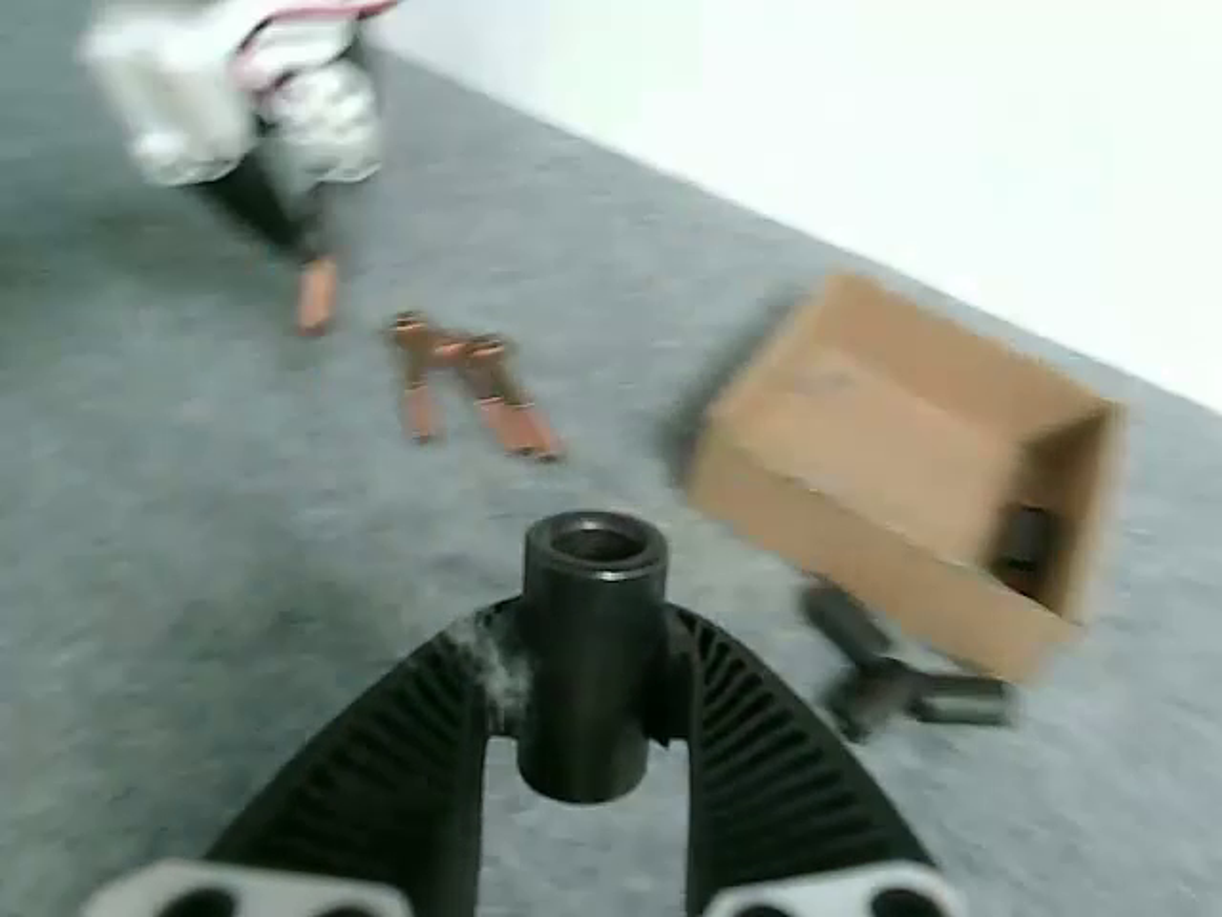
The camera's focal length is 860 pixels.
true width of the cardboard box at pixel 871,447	15.1 cm
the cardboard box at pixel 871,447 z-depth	41.1 cm
